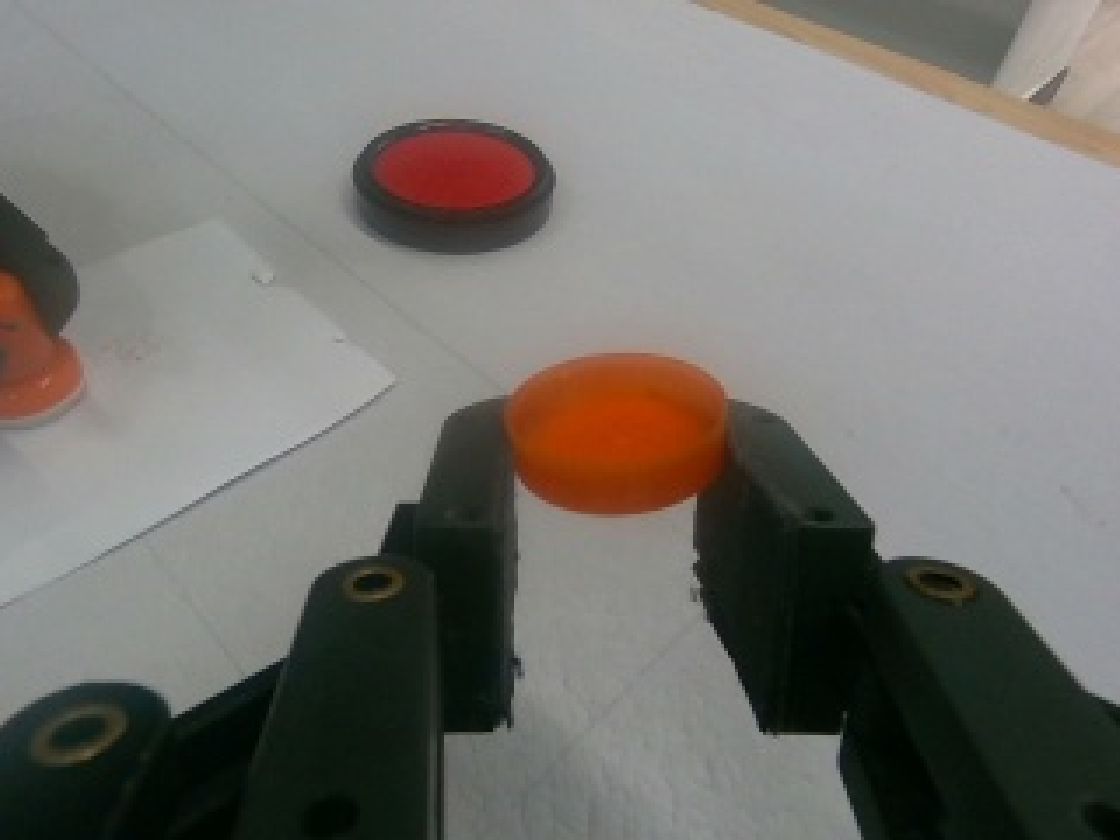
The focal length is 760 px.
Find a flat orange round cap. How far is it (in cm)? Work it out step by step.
Position in the image: (614, 421)
Opposite edges: (509, 434), (726, 434)
Size in the image = 726 - 509 = 217 px
Actual size ≈ 2.8 cm
Depth = focal length × actual size / size in the image = 760 × 2.8 / 217 = 9.8 cm
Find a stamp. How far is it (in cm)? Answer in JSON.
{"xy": [19, 369], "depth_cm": 17.4}
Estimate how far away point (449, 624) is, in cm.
7.4
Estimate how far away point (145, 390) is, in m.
0.196
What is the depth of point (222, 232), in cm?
24.6
